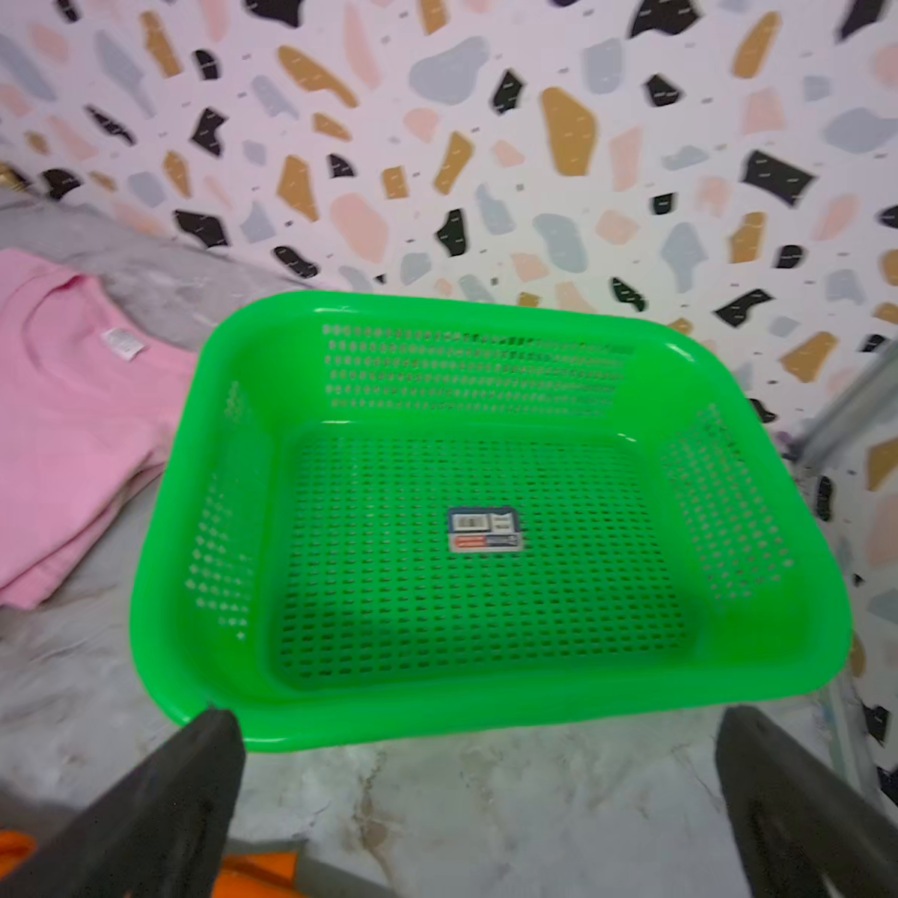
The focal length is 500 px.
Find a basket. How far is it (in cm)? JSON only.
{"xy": [486, 521], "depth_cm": 37.9}
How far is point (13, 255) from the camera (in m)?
0.426
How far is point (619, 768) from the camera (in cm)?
30.5
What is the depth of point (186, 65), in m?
0.413
